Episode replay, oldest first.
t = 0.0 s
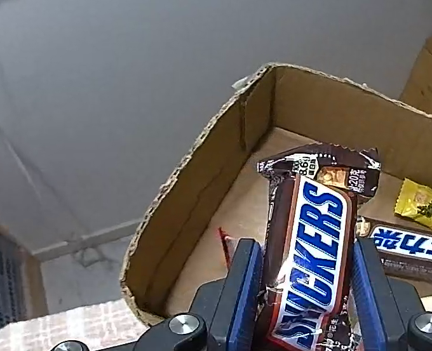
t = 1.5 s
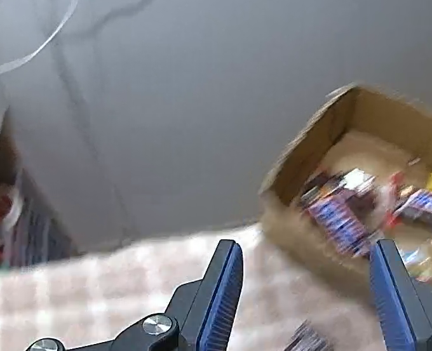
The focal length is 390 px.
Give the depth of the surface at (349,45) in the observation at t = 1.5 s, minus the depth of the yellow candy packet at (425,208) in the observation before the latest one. 425 millimeters.
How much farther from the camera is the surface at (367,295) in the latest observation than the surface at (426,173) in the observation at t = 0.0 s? 39 millimeters.
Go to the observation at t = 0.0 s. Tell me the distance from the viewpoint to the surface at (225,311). 87 millimeters.
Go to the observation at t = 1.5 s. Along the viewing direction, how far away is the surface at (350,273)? 245 millimeters.
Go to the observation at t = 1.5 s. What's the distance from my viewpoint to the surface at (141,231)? 991 millimeters.
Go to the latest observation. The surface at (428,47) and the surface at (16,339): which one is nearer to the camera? The surface at (16,339).
